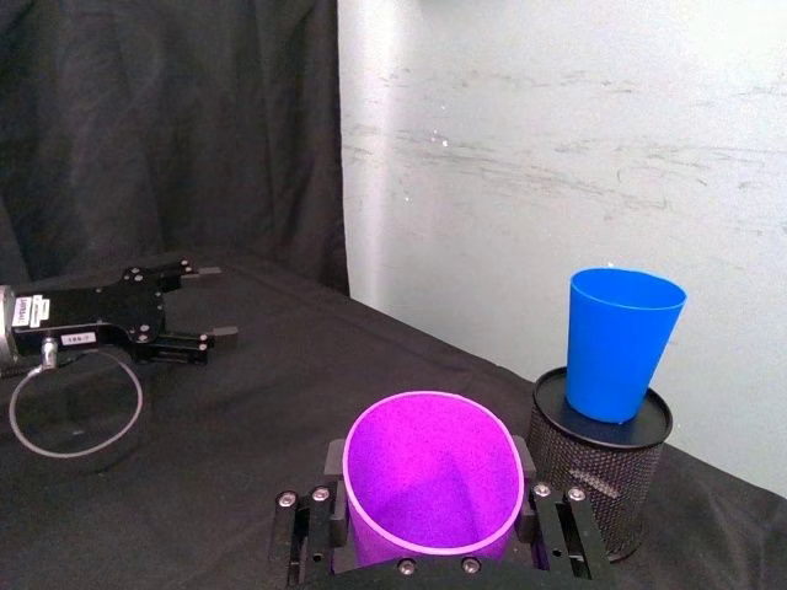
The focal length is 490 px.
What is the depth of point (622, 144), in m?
0.649
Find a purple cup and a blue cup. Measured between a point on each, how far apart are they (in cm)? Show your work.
Purple cup: at (431, 461), depth ≈ 16.4 cm
Blue cup: at (624, 312), depth ≈ 26.1 cm
Offset in the image plane ≈ 12.2 cm
Depth offset = 26.1 - 16.4 = 9.7 cm
Distance = √(offset in the image plane² + depth offset²) = √(12.2² + 9.7²) = 15.6 cm
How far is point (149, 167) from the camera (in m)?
0.765
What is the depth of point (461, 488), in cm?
16.2
